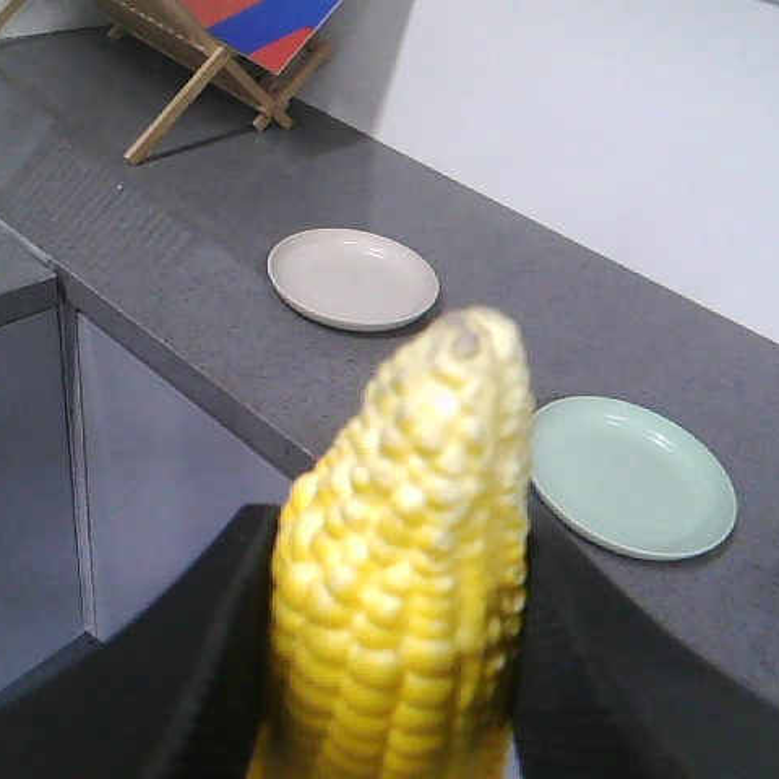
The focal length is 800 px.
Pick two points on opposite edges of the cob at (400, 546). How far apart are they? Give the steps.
Physical span ≈ 3.3 cm
Edges: (278, 533), (524, 560)
Span in pixels = √((524 − 278)² + (560 − 533)²) = 247 px
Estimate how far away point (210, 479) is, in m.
0.87
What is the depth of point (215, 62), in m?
1.09
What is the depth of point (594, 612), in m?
0.09
